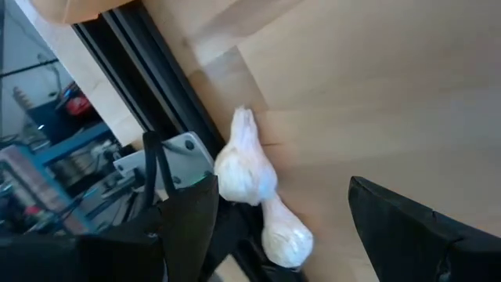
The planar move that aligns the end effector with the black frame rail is 11.0 cm to the left and 6.7 cm up.
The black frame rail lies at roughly 18.9 cm from the camera.
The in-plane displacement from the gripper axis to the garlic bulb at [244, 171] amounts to 1.6 cm to the left and 2.5 cm down.
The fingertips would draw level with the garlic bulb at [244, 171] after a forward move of 6.7 cm.
